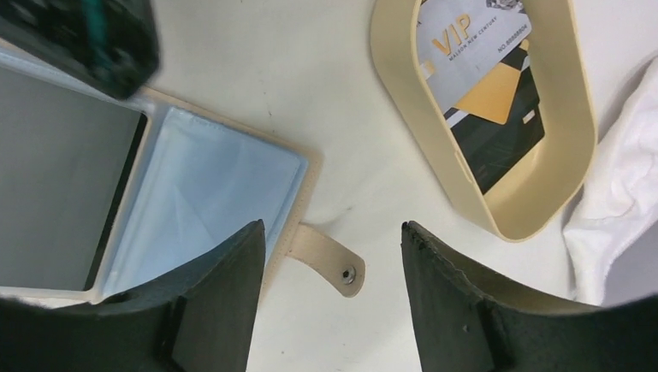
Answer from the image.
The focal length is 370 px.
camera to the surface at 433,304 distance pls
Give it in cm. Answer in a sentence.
In camera coordinates, the surface at 433,304 has a depth of 9.9 cm.
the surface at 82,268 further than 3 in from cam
yes
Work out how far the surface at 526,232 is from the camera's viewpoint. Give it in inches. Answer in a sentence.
The z-distance from the camera to the surface at 526,232 is 9.8 in.
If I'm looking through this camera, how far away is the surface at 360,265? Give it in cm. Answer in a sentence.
The surface at 360,265 is at a depth of 19.6 cm.
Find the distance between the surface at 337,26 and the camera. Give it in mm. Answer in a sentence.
The depth of the surface at 337,26 is 186 mm.
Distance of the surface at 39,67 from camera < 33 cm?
yes
